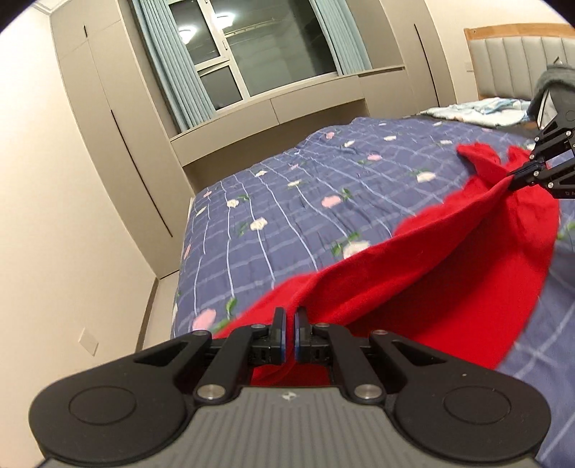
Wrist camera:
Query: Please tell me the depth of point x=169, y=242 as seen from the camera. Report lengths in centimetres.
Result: roughly 167.5 cm
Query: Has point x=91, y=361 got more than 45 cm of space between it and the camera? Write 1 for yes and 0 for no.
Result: 1
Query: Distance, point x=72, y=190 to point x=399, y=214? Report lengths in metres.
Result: roughly 1.494 m
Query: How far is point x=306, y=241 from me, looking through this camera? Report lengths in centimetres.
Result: roughly 44.5 cm
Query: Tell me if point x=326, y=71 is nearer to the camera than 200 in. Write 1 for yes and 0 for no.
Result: 1
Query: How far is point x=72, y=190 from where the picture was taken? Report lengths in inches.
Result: roughly 40.7 in
